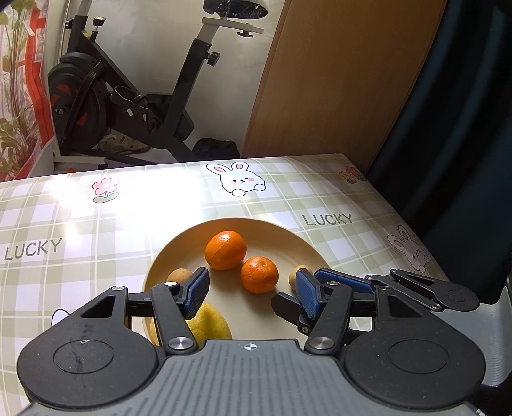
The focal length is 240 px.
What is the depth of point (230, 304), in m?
0.215
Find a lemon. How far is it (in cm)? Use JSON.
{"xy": [208, 324], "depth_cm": 15.0}
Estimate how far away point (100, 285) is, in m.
0.195
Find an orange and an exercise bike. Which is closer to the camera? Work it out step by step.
Orange: at (224, 252), depth ≈ 22.1 cm
Exercise bike: at (93, 99), depth ≈ 73.3 cm
Depths: 22.1 < 73.3
Closer: orange
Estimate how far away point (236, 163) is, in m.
0.393
